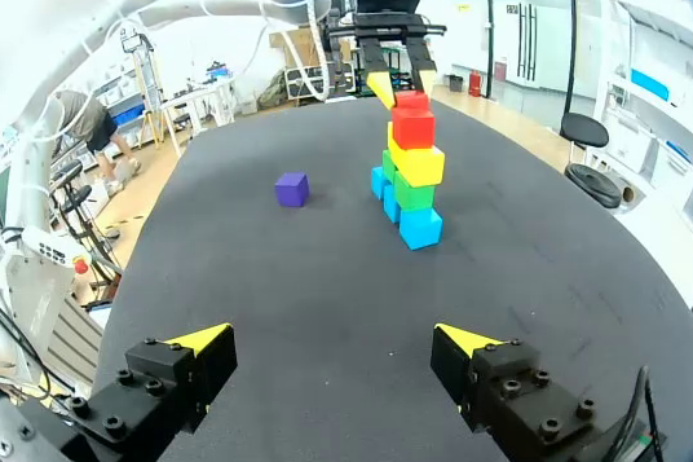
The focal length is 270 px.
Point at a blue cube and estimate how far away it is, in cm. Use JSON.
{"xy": [422, 225], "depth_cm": 24.3}
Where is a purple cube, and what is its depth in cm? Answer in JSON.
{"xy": [292, 184], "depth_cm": 30.9}
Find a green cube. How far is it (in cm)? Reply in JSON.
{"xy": [410, 197], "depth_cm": 24.1}
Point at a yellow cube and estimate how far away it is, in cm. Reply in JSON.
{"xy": [419, 165], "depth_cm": 22.0}
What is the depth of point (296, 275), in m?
0.24
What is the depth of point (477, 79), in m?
3.61
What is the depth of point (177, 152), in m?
2.03
